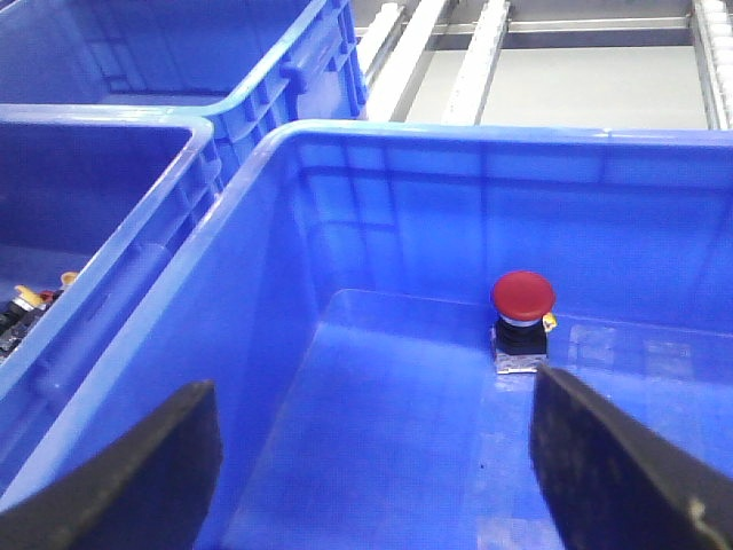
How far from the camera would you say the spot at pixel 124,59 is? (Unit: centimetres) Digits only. 76.3
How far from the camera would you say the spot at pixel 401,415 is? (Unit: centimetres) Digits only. 38.4
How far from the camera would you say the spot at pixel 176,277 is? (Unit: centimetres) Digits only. 28.4
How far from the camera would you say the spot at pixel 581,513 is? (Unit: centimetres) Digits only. 9.5
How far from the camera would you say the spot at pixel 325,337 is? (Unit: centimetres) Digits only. 43.8
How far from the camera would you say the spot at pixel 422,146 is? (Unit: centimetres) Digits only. 34.4
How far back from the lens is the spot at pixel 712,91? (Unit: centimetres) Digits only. 63.6
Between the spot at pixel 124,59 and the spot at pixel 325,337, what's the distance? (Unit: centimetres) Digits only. 55.2
